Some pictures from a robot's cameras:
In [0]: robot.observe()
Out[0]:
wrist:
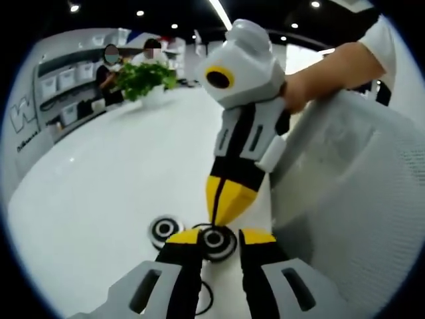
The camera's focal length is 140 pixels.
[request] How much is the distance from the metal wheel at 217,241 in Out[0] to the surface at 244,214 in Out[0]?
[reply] around 62 millimetres
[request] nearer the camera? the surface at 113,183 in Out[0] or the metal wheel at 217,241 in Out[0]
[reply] the metal wheel at 217,241 in Out[0]
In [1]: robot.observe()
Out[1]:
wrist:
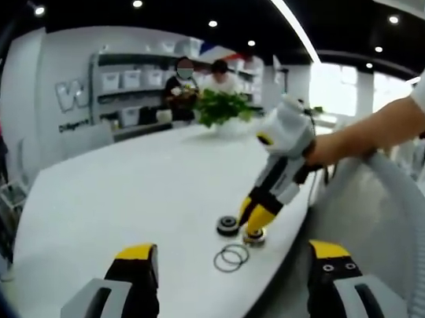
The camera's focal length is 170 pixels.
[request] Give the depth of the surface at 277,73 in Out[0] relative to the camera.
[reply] around 104 millimetres
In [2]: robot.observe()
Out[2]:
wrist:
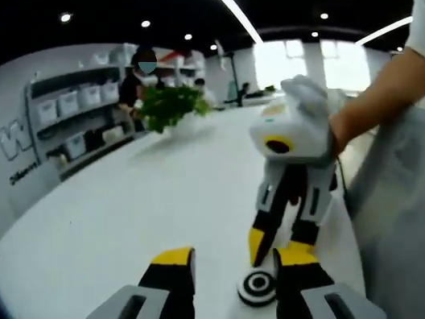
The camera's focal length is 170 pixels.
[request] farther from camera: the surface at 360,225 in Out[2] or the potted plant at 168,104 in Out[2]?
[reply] the potted plant at 168,104 in Out[2]
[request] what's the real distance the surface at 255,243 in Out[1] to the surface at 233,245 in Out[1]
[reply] around 39 millimetres
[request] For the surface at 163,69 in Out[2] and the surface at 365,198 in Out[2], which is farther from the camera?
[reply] the surface at 163,69 in Out[2]
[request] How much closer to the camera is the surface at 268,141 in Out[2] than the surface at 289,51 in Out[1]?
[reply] 3669 millimetres
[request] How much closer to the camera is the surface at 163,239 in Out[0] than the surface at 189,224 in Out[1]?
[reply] 191 millimetres
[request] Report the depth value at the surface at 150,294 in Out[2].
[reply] around 54 millimetres
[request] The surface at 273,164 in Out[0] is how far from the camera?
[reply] around 116 millimetres
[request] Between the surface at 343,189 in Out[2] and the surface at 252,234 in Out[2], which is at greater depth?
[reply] the surface at 343,189 in Out[2]
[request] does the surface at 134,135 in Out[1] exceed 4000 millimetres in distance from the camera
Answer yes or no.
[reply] no
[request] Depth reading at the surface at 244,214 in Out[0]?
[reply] around 175 millimetres
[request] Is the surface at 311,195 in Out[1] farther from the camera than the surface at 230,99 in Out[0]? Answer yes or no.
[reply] yes
